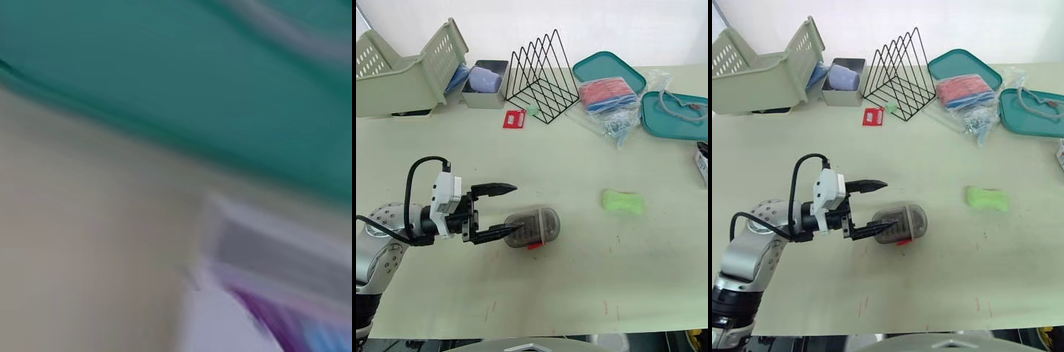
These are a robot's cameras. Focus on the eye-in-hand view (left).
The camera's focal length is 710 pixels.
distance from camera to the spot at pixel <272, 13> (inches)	13.7
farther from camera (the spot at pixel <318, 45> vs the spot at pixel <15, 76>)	spot at pixel <318, 45>
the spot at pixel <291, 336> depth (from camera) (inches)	7.6
